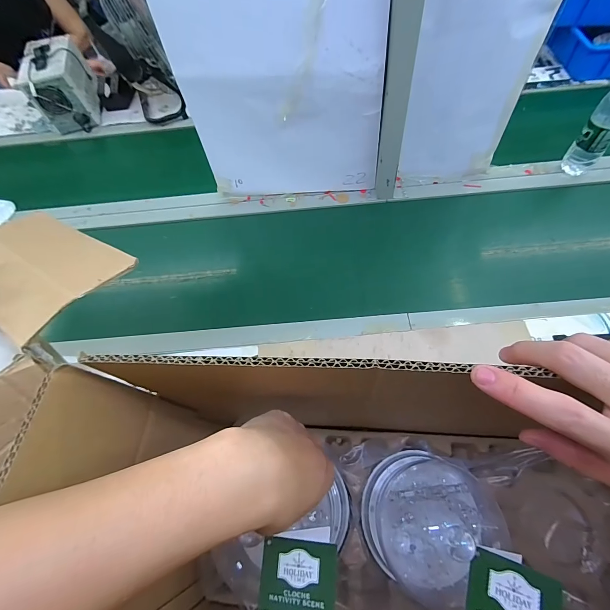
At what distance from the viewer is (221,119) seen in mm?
665

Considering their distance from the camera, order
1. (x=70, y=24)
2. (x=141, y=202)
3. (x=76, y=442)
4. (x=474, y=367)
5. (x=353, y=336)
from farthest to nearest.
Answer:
(x=70, y=24) → (x=141, y=202) → (x=353, y=336) → (x=76, y=442) → (x=474, y=367)

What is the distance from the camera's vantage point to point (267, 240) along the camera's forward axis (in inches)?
31.51

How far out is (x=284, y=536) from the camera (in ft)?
0.926

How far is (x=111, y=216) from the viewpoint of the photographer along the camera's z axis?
32.51 inches

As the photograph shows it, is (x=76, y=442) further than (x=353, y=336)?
No

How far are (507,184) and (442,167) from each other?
163 millimetres

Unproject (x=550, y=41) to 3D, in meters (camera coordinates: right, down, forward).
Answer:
(0.797, -0.852, 0.939)

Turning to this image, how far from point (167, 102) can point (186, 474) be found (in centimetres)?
122.7

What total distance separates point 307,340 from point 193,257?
0.368 meters

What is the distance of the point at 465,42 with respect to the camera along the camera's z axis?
524 millimetres

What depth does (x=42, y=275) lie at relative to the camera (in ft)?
1.033

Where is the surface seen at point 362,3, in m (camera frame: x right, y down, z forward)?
(0.089, -0.459, 0.463)

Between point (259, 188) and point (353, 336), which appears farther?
point (259, 188)

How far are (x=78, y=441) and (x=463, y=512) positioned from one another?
41.2 centimetres

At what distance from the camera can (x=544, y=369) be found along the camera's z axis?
0.172 metres

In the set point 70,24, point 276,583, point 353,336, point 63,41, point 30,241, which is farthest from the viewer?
point 70,24

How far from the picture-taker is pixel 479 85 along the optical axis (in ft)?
1.864

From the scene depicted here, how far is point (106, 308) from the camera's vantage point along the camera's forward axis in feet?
2.219

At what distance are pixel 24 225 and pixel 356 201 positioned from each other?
1.991 ft

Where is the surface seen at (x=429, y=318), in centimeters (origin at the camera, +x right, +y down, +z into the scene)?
(24.3, 2.4, 58.7)

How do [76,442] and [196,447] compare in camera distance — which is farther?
[76,442]

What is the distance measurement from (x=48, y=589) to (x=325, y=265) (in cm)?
75.2
